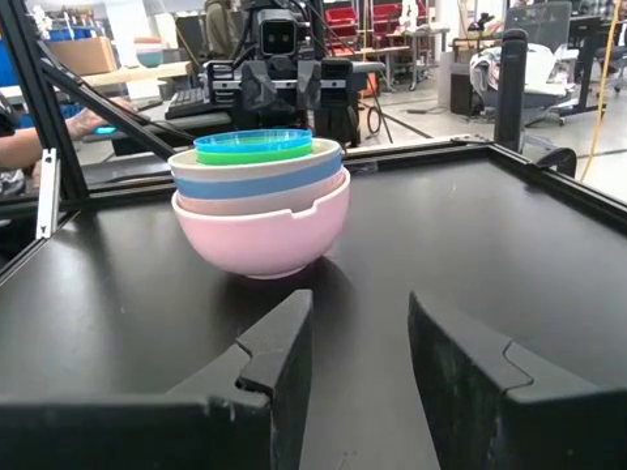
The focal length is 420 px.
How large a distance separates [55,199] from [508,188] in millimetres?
596

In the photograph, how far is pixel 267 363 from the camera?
6.7 centimetres

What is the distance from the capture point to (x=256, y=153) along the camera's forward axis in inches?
14.55

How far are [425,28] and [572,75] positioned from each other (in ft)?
4.730

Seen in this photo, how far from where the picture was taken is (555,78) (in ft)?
12.629

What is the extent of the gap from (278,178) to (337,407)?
181mm

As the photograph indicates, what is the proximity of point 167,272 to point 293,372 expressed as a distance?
1.193 ft

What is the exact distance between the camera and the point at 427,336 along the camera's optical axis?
87 mm

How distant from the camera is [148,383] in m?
0.282

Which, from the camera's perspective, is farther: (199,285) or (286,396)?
(199,285)

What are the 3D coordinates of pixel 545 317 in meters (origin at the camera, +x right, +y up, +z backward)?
(0.170, -0.061, -0.309)

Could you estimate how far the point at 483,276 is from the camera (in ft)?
1.197

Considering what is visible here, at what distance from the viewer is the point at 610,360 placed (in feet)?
0.876

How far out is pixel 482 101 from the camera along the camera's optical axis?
383.3 cm

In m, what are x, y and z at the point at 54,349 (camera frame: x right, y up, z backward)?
(-0.200, -0.088, -0.322)

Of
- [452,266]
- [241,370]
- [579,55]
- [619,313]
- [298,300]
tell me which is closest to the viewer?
[241,370]

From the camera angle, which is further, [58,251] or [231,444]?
[58,251]

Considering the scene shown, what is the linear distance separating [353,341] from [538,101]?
4142mm

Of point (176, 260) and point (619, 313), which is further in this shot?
point (176, 260)

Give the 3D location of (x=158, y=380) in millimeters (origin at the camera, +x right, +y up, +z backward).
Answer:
(-106, -99, -286)

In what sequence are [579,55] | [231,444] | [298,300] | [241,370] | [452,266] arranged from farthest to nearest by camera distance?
[579,55] > [452,266] > [298,300] > [241,370] > [231,444]

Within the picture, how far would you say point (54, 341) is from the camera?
330mm

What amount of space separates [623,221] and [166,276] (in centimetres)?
47.1
